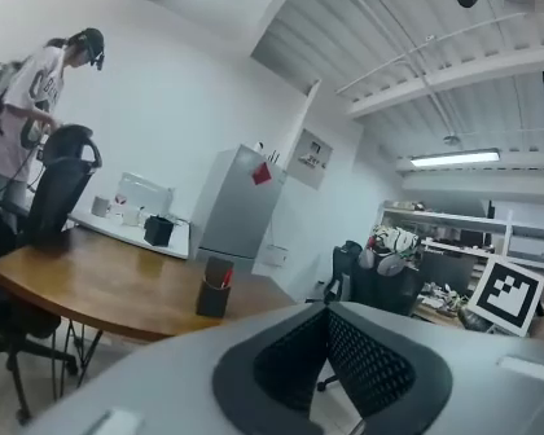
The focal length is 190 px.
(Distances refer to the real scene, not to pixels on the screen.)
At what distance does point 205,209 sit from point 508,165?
395.3 centimetres

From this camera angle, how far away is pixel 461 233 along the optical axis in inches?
85.91

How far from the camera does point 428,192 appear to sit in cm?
292.5

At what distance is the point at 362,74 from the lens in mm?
1811

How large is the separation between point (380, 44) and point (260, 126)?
1.557m

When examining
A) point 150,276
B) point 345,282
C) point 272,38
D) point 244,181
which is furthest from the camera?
point 272,38

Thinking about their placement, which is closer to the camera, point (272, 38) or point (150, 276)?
point (150, 276)

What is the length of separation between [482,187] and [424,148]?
1.210m

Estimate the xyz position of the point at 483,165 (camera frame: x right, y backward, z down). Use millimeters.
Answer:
(3289, -1871, -852)

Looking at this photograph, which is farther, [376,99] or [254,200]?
[376,99]

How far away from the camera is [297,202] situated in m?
2.295

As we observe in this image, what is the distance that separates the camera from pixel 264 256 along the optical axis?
7.259ft

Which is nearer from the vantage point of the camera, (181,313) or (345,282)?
(181,313)

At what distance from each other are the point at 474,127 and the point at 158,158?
366.6cm

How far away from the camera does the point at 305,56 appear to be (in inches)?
76.01

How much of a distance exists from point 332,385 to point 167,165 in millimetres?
2370

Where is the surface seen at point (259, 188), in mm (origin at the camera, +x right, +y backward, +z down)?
(-108, -1685, -247)

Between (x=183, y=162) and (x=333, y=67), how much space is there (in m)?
2.012

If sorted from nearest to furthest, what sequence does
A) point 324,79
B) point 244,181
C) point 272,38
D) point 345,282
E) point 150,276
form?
point 150,276
point 345,282
point 244,181
point 272,38
point 324,79

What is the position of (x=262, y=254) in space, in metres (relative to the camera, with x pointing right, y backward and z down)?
(-0.114, -2.199, 0.409)

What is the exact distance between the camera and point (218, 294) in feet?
1.901

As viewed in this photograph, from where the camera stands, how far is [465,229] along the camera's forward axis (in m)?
2.070

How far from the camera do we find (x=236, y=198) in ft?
5.229
